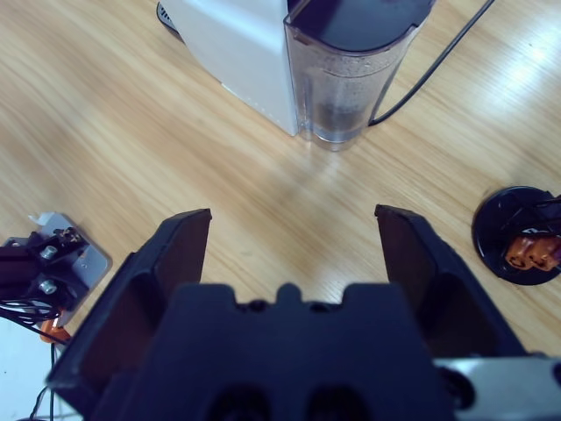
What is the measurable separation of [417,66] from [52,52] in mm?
535

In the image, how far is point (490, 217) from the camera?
29.4 cm

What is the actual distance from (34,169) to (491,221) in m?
0.602

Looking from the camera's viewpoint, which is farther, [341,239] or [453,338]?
[341,239]

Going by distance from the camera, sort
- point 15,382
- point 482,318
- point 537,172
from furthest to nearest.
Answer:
point 15,382, point 537,172, point 482,318

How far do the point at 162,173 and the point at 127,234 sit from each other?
0.092 meters

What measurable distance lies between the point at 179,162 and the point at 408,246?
32.6 cm

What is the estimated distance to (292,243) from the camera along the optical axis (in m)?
0.319

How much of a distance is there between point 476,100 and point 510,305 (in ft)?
0.808

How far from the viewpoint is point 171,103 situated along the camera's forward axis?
0.355 m

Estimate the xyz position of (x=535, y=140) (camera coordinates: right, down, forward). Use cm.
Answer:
(29.7, -9.9, 30.5)

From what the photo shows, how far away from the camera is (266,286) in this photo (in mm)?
316

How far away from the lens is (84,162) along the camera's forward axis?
0.357 m

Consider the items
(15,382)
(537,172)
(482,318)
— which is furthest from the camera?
(15,382)

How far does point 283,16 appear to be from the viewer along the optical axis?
0.543 ft

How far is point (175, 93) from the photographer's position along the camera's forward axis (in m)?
0.356

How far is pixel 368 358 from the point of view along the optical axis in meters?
0.046

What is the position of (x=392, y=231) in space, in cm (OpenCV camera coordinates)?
(4.2, 0.3, 10.6)

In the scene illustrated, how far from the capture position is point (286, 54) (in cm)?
19.4

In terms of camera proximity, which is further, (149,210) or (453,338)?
(149,210)

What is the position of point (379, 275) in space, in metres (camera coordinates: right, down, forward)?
(0.107, 0.062, 0.305)

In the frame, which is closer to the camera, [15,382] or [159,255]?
[159,255]

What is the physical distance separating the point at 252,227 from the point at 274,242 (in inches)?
1.35
